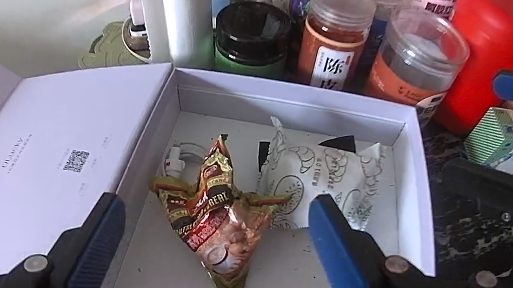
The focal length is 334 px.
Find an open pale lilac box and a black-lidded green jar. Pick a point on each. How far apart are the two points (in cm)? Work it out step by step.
Open pale lilac box: at (299, 98), depth ~ 33.0 cm
Black-lidded green jar: at (252, 40), depth ~ 33.4 cm
Difference across the image ~ 7.6 cm
Depth difference = 33.4 - 33.0 = 0.4 cm
Total distance = sqrt(difference across the image**2 + depth difference**2) = sqrt(7.6**2 + 0.4**2) = 7.6 cm
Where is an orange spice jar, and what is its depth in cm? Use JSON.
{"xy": [336, 40], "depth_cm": 30.8}
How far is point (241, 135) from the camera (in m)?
0.36
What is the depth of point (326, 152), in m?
0.28
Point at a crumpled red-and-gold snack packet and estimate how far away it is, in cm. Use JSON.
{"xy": [223, 228], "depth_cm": 22.8}
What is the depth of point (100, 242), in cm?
8.9
